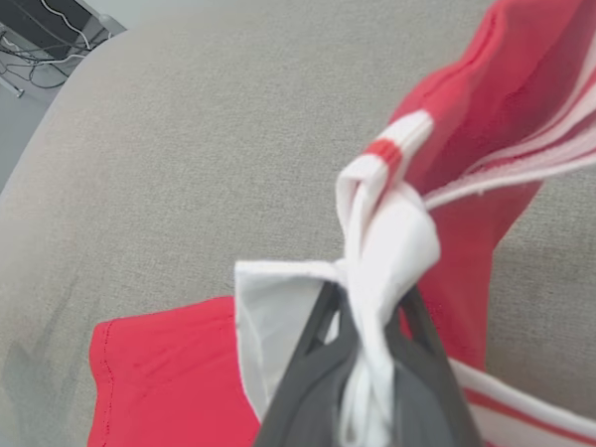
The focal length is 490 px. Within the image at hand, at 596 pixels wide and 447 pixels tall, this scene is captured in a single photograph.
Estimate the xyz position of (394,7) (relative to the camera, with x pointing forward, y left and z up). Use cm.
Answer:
(35.8, -7.3, 16.5)

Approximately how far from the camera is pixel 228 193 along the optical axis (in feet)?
1.224

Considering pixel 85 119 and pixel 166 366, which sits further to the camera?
pixel 85 119

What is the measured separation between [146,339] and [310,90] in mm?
211

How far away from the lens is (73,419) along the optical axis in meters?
0.411

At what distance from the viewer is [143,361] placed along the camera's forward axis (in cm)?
34.8

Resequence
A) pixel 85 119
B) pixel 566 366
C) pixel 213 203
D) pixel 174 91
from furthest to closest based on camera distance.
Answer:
pixel 85 119 > pixel 174 91 > pixel 213 203 > pixel 566 366

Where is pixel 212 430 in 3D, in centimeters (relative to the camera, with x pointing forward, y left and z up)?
(29.4, 4.7, -11.7)

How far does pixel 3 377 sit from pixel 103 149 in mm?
237

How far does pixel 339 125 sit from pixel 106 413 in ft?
0.804

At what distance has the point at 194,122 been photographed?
443 millimetres

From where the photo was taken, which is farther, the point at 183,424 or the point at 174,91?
the point at 174,91

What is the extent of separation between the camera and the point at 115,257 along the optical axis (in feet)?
1.423

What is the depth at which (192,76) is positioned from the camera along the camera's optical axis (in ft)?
1.599

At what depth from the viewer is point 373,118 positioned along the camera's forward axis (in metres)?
0.316

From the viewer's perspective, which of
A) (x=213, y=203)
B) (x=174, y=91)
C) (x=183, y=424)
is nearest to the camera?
(x=183, y=424)

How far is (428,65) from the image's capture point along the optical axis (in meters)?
0.309

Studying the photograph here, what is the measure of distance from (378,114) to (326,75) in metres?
0.071

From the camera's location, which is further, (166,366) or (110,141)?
(110,141)

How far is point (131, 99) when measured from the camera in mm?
548

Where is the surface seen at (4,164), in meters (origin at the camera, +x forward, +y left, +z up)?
(1.626, 0.902, 0.187)

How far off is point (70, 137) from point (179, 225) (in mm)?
294

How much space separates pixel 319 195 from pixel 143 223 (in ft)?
0.589
